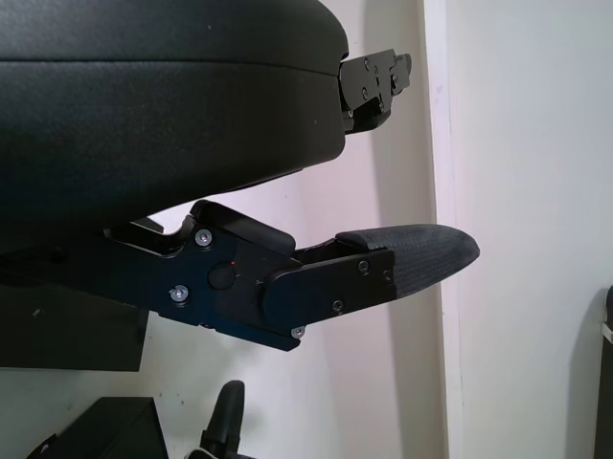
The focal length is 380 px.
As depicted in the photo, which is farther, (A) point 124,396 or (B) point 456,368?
(B) point 456,368

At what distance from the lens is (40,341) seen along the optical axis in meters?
0.135

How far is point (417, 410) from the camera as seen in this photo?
1.900 feet

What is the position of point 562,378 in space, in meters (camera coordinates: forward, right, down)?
(0.519, 0.358, 0.212)

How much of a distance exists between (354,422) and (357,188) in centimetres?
37.3

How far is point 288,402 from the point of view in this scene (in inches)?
16.57

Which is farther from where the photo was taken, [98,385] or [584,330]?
[584,330]

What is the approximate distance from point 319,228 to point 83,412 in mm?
400

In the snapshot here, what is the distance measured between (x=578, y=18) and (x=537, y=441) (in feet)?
1.855

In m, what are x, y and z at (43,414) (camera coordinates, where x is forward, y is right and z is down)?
(0.149, -0.105, 0.076)

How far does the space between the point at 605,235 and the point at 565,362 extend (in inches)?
7.20

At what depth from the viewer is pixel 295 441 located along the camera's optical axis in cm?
43.4

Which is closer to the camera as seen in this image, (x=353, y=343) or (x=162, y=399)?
(x=162, y=399)

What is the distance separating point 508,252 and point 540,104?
18.9 cm

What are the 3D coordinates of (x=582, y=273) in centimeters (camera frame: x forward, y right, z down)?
(48.8, 36.3, 6.3)

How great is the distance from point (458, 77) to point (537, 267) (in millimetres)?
267

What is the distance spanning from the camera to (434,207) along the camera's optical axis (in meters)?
0.475

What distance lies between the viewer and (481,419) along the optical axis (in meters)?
0.545

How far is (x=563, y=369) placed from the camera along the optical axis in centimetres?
51.6

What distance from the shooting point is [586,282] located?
1.605 ft

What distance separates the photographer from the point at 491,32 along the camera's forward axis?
444mm
